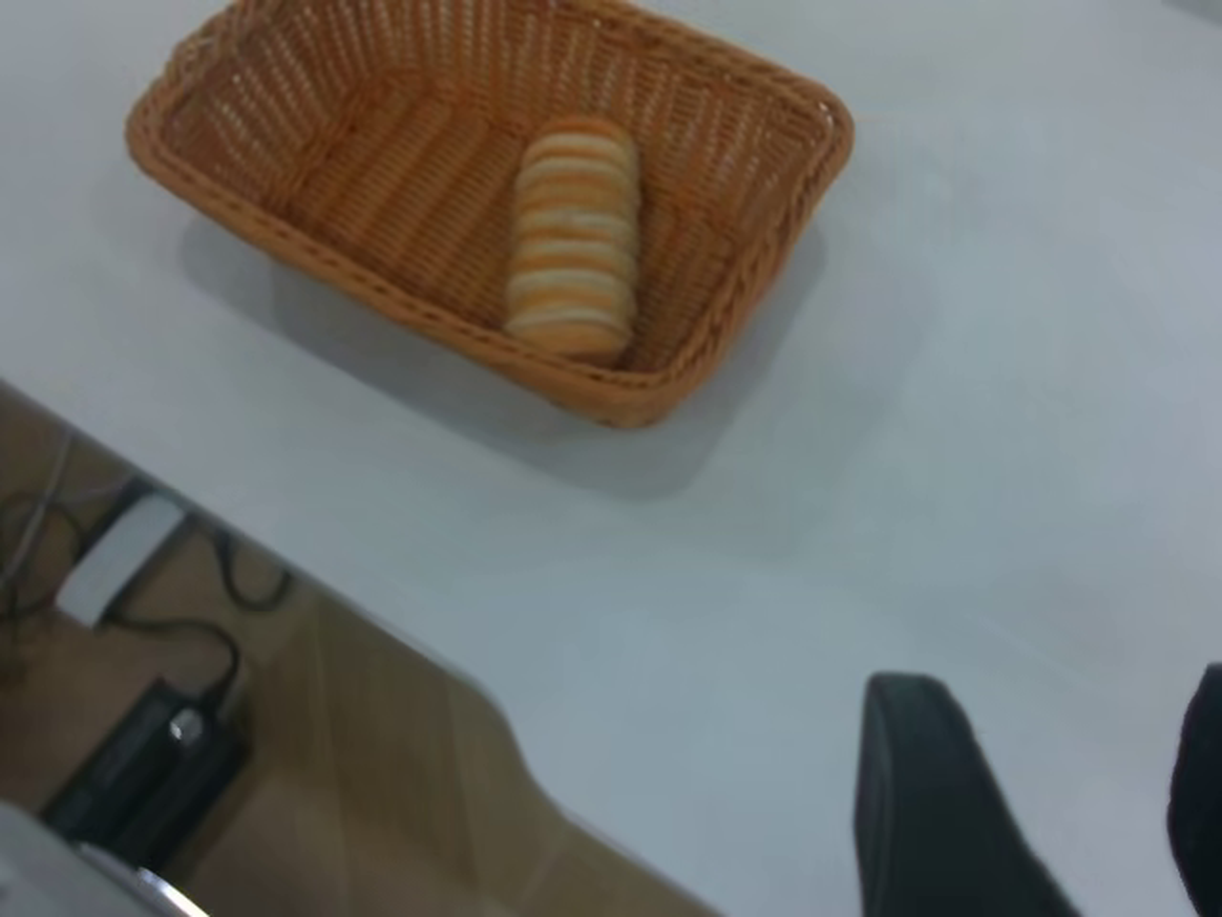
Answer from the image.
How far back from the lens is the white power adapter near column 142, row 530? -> 144.1 cm
